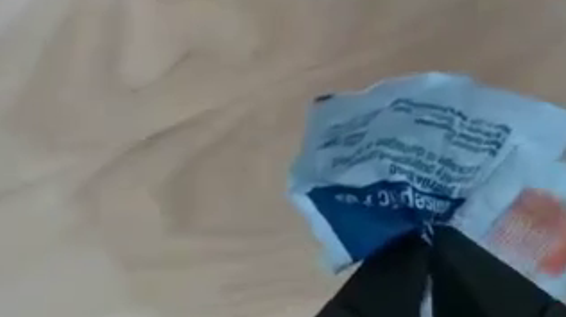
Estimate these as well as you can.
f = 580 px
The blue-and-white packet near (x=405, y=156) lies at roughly 102 millimeters from the camera.
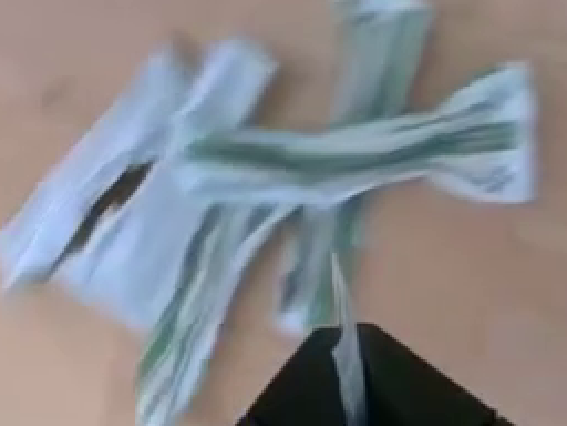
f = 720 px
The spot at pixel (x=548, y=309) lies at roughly 170 millimeters from the camera.
